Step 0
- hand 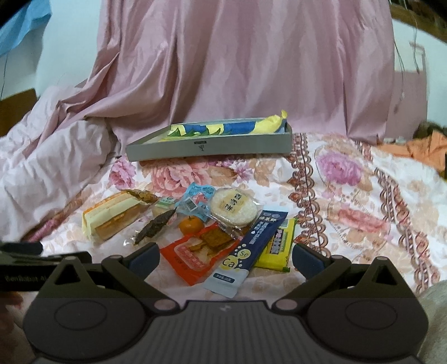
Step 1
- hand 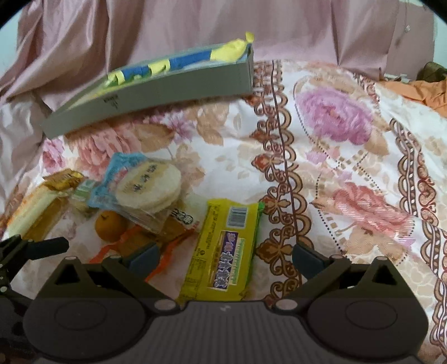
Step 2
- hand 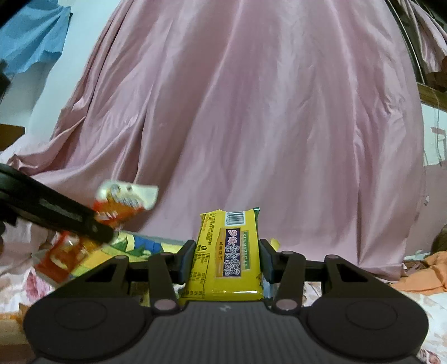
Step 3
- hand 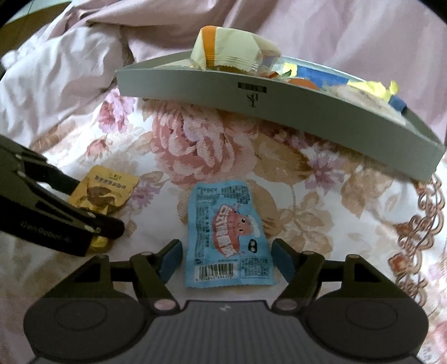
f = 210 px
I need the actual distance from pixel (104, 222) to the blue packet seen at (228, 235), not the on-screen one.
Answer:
9.6 cm
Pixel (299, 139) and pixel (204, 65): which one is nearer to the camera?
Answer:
pixel (204, 65)
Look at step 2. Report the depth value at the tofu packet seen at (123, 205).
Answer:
22.2 cm
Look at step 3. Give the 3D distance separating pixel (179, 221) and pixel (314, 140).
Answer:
13.6 cm
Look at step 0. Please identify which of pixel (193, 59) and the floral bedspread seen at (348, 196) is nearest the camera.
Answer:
the floral bedspread seen at (348, 196)
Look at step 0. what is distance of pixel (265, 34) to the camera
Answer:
48.0 cm
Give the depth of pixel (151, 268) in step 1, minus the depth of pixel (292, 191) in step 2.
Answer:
-35.2 cm
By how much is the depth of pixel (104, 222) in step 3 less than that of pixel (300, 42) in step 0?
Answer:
34.4 cm
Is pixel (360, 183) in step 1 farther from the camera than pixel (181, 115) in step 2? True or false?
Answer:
false
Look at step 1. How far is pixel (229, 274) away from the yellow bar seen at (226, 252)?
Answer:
2.0 cm
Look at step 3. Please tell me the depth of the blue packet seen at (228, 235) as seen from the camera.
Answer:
15.3 cm
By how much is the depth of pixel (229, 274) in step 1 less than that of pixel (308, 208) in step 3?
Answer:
2.3 cm
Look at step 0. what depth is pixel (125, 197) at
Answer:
35.2 cm
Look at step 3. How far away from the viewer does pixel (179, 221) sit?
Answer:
17.3 cm
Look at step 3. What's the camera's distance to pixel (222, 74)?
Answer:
14.3 cm
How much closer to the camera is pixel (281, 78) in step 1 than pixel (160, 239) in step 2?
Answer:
19.2 cm
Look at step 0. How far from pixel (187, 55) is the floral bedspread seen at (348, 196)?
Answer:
57.5 cm
